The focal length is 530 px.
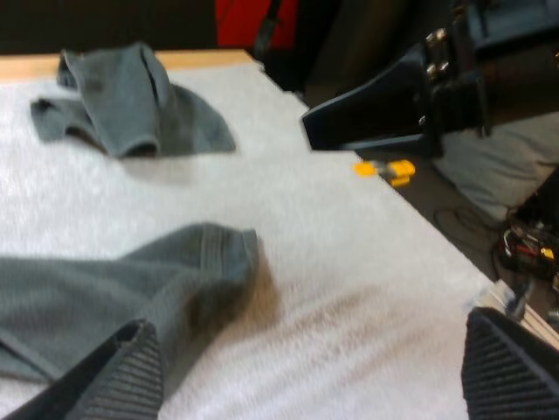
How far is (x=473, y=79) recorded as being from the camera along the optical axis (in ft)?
0.850

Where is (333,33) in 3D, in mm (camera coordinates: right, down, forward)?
(119, -524, 1511)

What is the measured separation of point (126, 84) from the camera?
65.7 cm

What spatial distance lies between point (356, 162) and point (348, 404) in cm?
41.1

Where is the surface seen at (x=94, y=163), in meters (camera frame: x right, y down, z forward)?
(-0.217, -0.062, 0.592)

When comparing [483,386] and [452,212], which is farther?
[452,212]

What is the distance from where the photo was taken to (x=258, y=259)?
1.887ft

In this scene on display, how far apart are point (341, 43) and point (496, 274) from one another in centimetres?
76.8

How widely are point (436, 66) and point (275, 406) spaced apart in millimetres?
319

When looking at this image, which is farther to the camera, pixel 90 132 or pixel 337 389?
pixel 90 132

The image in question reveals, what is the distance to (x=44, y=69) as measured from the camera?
0.683 meters

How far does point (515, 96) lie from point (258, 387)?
0.323 meters

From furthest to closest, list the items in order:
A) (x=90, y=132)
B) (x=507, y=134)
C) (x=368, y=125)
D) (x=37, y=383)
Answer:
(x=507, y=134), (x=90, y=132), (x=37, y=383), (x=368, y=125)

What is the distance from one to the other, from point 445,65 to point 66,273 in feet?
1.200

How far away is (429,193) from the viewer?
123.7cm

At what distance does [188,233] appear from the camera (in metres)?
0.558

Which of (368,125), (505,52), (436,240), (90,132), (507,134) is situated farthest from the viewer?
(507,134)

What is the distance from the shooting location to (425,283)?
66.3 centimetres

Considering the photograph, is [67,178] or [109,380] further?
[67,178]

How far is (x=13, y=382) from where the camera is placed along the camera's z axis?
15.62 inches

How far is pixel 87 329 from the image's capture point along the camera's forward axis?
1.464 ft

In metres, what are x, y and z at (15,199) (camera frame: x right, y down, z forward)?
(-0.265, -0.019, 0.515)

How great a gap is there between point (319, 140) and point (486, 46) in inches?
3.94
